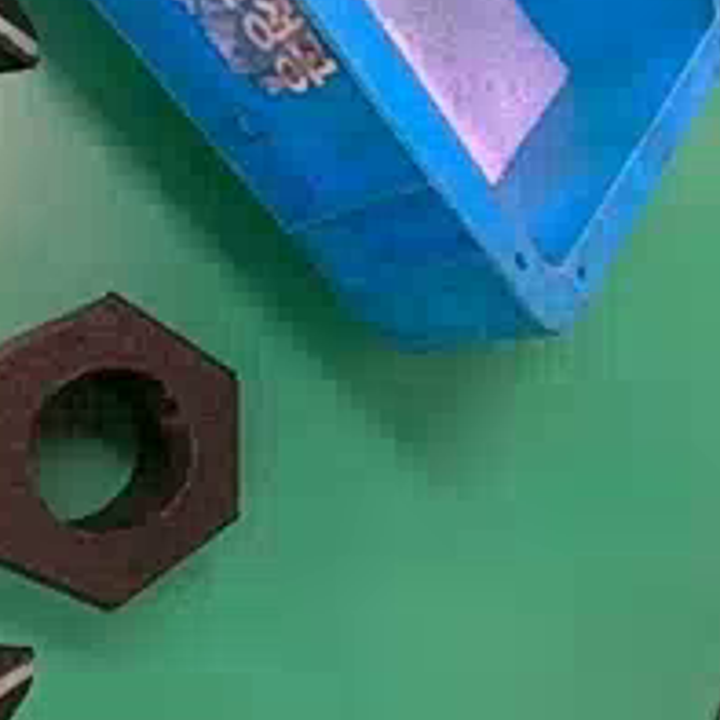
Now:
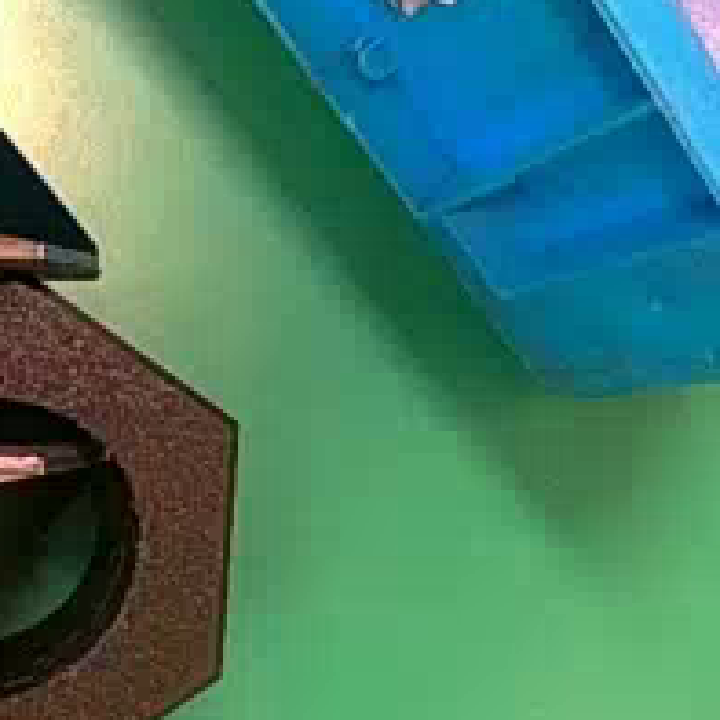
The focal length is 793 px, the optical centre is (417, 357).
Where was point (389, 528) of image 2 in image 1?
[276, 450]
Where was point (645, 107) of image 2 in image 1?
[422, 184]
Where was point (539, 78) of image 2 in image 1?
[362, 146]
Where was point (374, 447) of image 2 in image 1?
[263, 395]
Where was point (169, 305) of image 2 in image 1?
hidden
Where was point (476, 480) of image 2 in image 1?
[338, 414]
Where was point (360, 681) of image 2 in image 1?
[261, 554]
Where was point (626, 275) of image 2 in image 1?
[427, 275]
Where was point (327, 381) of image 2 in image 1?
[227, 352]
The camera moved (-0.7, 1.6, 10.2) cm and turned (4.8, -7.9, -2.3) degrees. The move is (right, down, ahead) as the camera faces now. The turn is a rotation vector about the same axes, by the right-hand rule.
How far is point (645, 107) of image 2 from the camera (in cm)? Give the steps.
Match in image 1: (422, 184)
Lens distortion: small
Without the rotation = (422, 184) rotated by (-4.8, 7.9, 2.3) degrees = (537, 254)
Disparity in y = 254 − 107 = 147 px
Pixels from centre = 254 − 357 = -103 px
Depth = (focal length × move down − pixels from centre × move ahead) ÷ disparity = (793 × 1.6 − (-103) × 10.2) ÷ 147 = (1268.8 − (-1050.6)) ÷ 147 = 2319.4 ÷ 147 = 15.8 cm
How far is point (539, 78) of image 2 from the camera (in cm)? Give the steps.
Match in image 1: (362, 146)
Lens distortion: small
Without the rotation = (362, 146) rotated by (-4.8, 7.9, 2.3) degrees = (479, 216)
Disparity in y = 216 − 78 = 138 px
Pixels from centre = 216 − 357 = -141 px
Depth = (focal length × move down − pixels from centre × move ahead) ÷ disparity = (793 × 1.6 − (-141) × 10.2) ÷ 138 = (1268.8 − (-1438.2)) ÷ 138 = 2707 ÷ 138 = 19.6 cm
